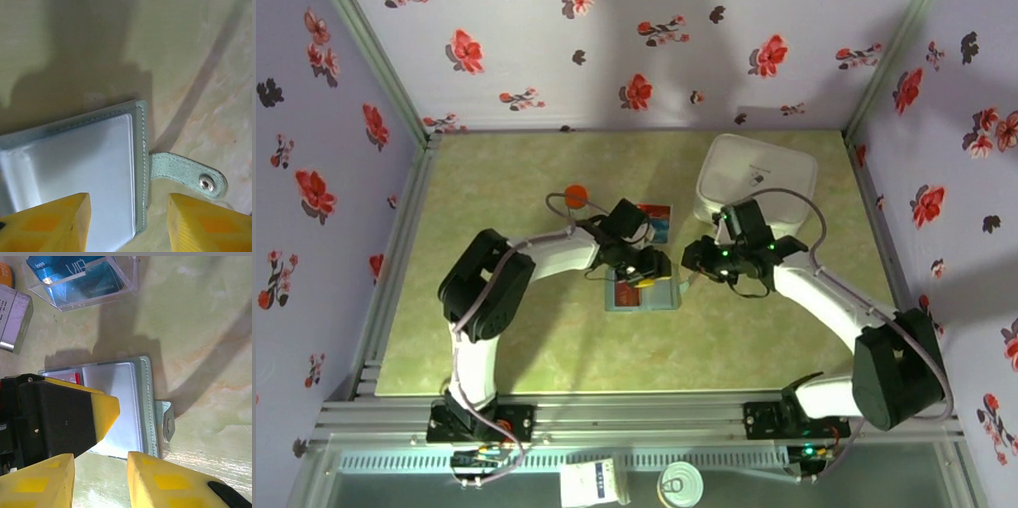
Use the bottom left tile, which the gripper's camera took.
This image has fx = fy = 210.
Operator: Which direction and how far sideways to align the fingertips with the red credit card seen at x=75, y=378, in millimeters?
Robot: 27 mm to the left
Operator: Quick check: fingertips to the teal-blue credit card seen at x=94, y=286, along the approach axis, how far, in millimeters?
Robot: approx. 145 mm
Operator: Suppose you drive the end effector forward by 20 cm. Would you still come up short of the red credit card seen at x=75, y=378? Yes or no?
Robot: no
